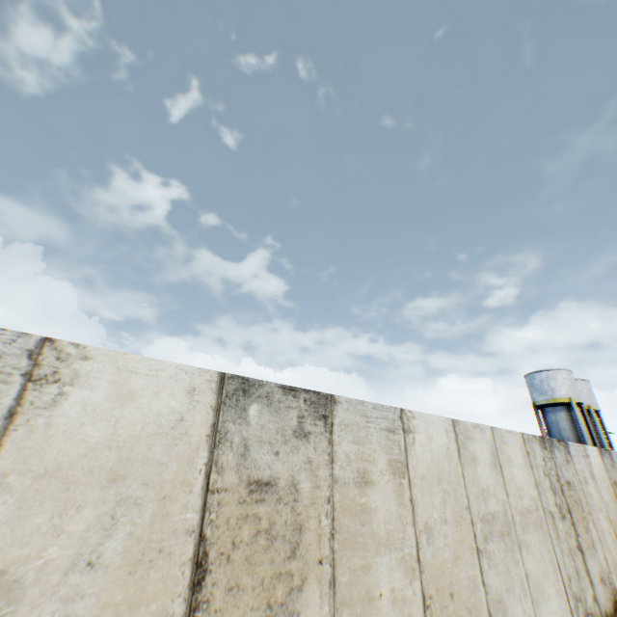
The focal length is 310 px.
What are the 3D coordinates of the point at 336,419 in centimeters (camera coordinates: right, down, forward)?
(30, 118, 328)

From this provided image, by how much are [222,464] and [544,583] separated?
18.0 ft

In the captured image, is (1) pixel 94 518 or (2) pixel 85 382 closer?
(1) pixel 94 518

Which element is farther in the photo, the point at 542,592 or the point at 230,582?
the point at 542,592

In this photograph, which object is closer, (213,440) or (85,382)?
(85,382)

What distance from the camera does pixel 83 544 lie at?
179cm

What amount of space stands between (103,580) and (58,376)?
124 centimetres

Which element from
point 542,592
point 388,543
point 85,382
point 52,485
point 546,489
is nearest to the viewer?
point 52,485

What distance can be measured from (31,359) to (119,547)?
4.21ft

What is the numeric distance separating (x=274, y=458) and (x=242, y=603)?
3.08ft

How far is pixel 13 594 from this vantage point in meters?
1.58

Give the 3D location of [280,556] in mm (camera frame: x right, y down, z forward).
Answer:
(-224, 1957, 2432)

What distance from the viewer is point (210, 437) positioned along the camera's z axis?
2432mm

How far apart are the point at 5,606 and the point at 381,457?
3.04 meters

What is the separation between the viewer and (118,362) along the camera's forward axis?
222 centimetres

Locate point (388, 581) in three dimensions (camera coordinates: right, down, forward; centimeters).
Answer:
(77, 262, 296)

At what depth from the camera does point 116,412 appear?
6.93 ft

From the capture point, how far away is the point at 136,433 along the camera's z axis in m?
2.14

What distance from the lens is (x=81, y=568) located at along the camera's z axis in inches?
69.1

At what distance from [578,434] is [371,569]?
36.8 m

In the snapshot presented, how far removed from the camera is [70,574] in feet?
5.65

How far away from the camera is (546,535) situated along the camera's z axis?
5.12 metres

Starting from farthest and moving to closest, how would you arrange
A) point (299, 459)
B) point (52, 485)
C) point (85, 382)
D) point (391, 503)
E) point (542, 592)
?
point (542, 592) > point (391, 503) > point (299, 459) > point (85, 382) > point (52, 485)
